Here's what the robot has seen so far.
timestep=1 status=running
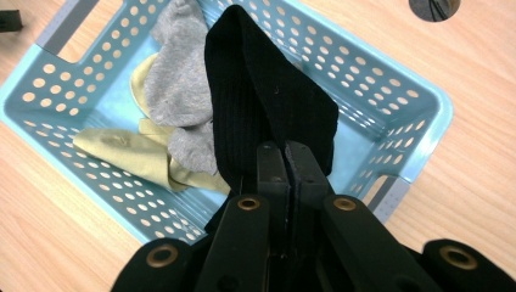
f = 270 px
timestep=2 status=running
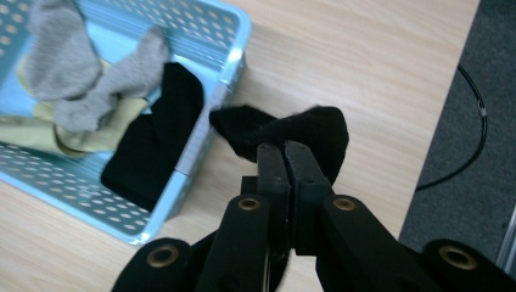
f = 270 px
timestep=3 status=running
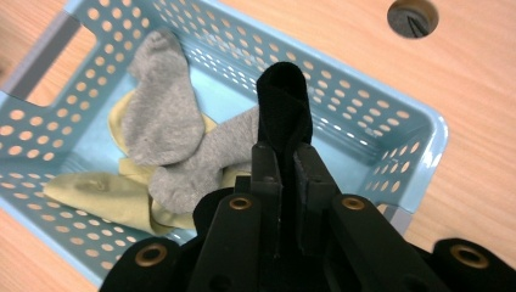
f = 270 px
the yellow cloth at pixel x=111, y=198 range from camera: 8.5 inches.
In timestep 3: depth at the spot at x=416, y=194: 6.3 inches.
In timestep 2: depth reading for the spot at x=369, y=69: 11.5 inches.
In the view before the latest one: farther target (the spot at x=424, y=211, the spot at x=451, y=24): The spot at x=424, y=211.
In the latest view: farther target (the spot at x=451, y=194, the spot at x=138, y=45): The spot at x=138, y=45.
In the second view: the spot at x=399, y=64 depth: 11.4 inches.
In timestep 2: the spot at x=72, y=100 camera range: 11.1 inches.
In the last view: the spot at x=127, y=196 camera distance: 8.8 inches.
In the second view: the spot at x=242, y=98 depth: 11.8 inches.
